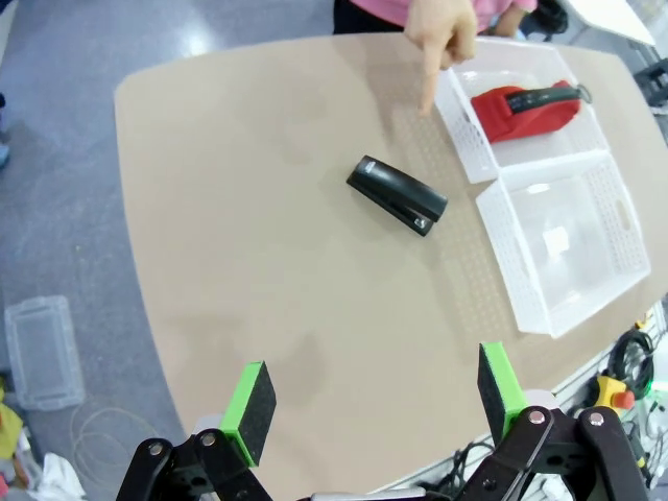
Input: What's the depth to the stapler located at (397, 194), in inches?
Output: The camera is 16.6 in from the stapler located at (397, 194).
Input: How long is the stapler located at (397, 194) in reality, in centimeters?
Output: 11.1 cm, roughly.
